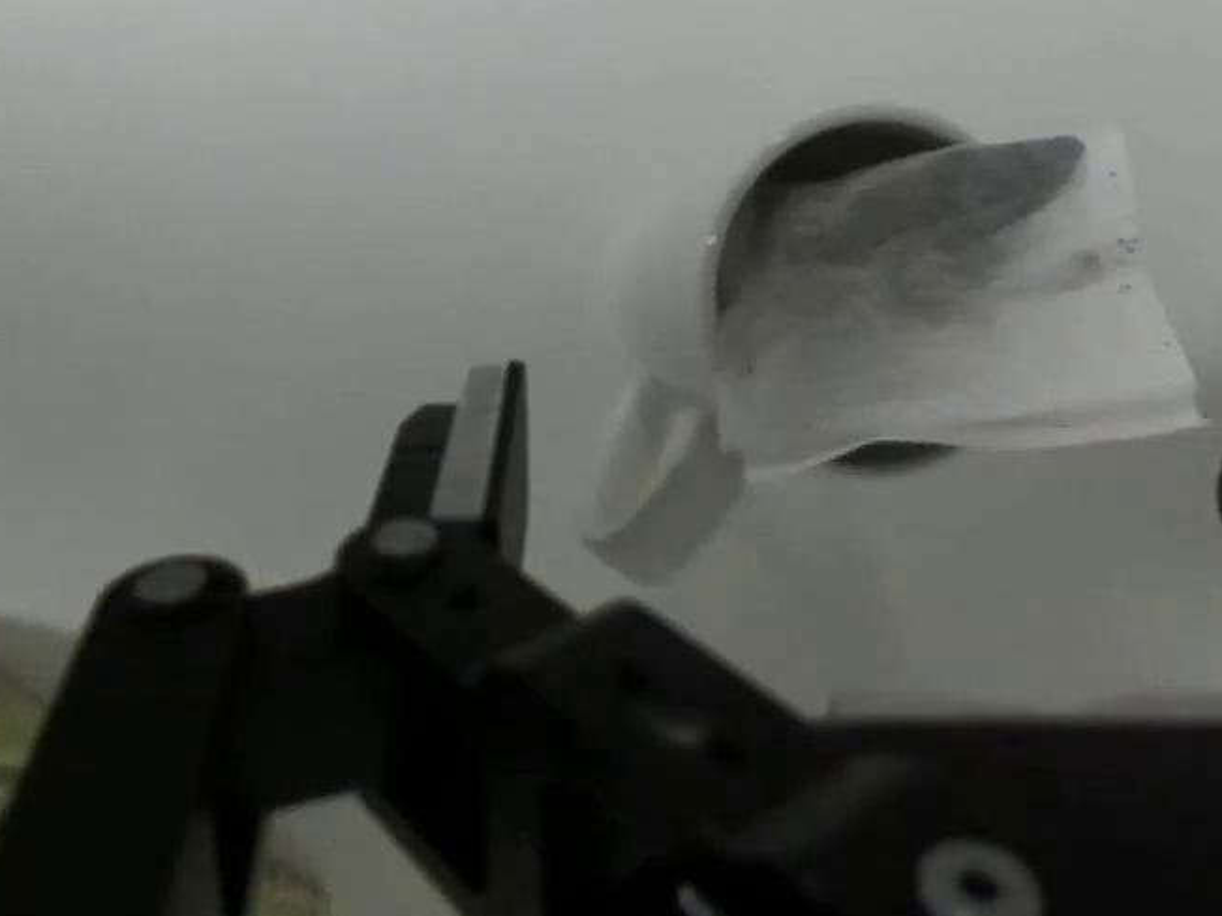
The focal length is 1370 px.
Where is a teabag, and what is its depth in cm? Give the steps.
Pixel: (948, 321)
Opposite edges: (718, 332), (1149, 279)
Size in the image = √((1149 − 718)² + (332 − 279)²) = 434 px
Actual size ≈ 7.4 cm
Depth = focal length × actual size / size in the image = 1370 × 7.4 / 434 = 23.4 cm
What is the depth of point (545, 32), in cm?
34.2
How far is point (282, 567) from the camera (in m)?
0.320
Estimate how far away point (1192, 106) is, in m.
0.397
